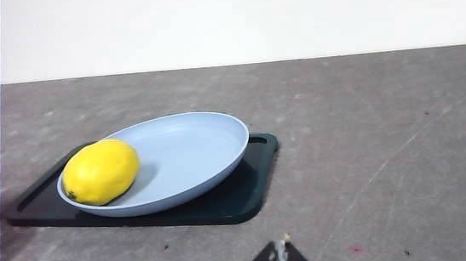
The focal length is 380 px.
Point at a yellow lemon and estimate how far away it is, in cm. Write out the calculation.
Pixel: (100, 170)
Edges: (84, 147), (115, 197)
Span in pixels = √((115 - 84)² + (197 - 147)²) = 59 px
Real span ≈ 5.7 cm
Depth = focal length × real span / span in pixels = 380 × 5.7 / 59 = 36.7 cm
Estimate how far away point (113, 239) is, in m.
0.352
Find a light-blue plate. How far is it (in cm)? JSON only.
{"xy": [192, 149], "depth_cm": 44.9}
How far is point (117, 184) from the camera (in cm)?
36.6
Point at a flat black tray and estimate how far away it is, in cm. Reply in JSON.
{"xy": [248, 197], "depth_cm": 36.7}
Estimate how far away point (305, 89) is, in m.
0.608
